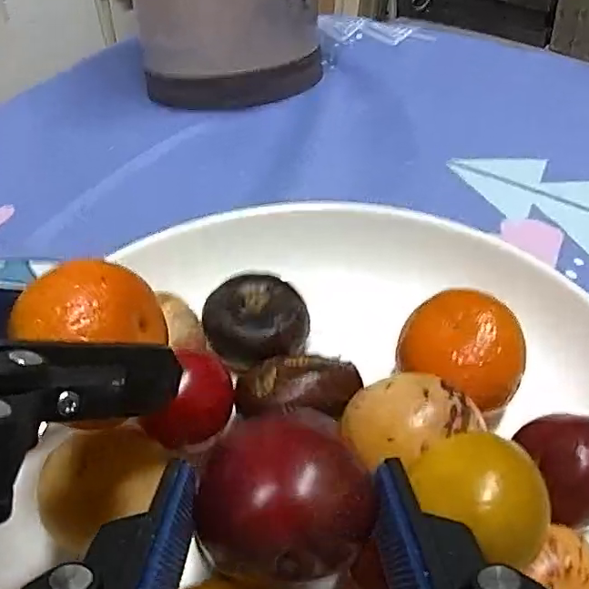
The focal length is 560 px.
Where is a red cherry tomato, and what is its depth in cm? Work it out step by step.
Position in the image: (200, 409)
Edge pixels: (169, 448), (217, 357)
Apparent span = sqrt((217 - 169)^2 + (448 - 357)^2) = 103 px
Actual span ≈ 3.2 cm
Depth = focal length * actual span / apparent span = 560 * 3.2 / 103 = 17.4 cm
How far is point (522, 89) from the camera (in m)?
0.41
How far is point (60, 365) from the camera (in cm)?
11.1
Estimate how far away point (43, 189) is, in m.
0.35
